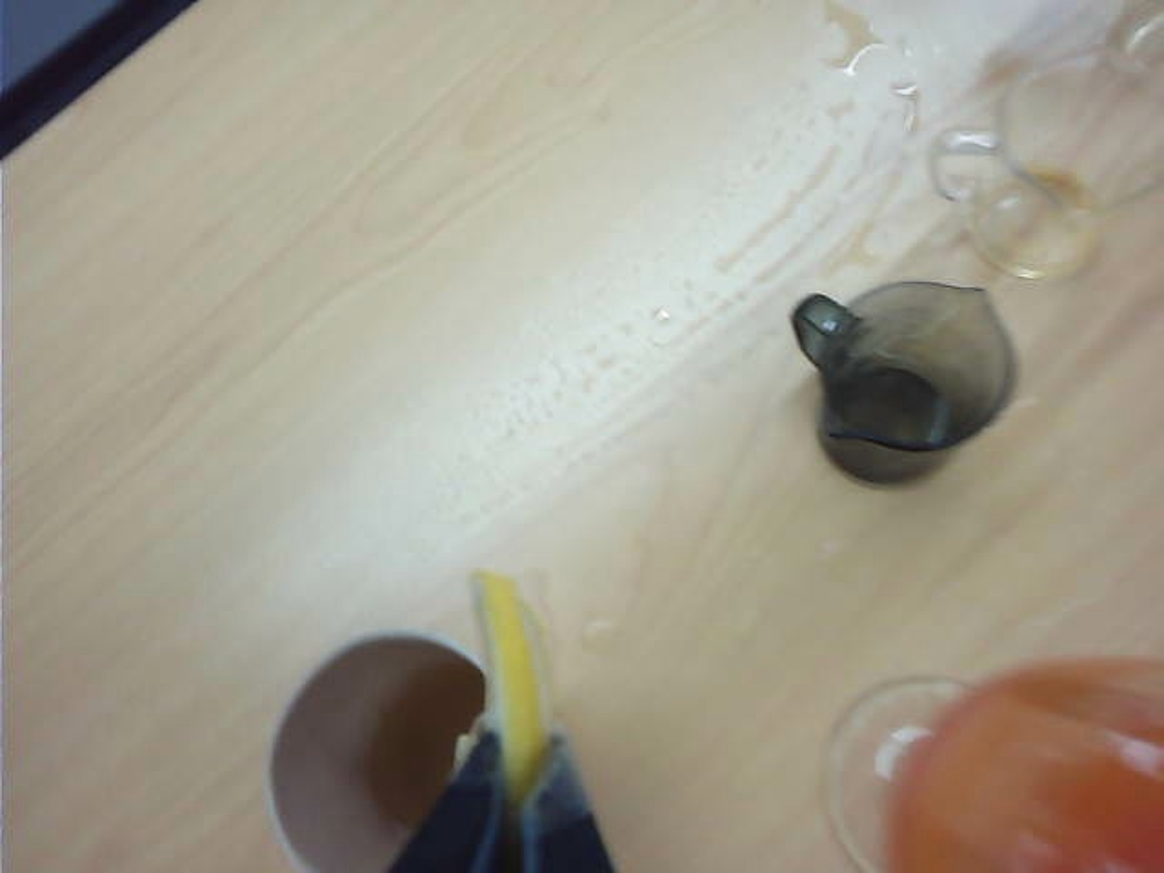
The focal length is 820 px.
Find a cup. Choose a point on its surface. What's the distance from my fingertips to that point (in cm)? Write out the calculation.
Where the fingertips would meet: pixel (516, 769), depth ~ 9.5 cm
Cup: pixel (1073, 144), depth ~ 34.5 cm
Ahead = object depth - fingertip depth = 34.5 - 9.5 = 25.0 cm
Right of the fingertips ~ 20.7 cm
Down from the fingertips ~ -16.0 cm
Straight-line distance = sqrt(ahead**2 + right**2 + down**2) = sqrt(25.0**2 + 20.7**2 + (-16.0)**2) = 36.2 cm
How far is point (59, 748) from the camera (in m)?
0.343
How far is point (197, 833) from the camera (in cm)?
32.3
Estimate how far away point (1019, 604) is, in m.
0.298
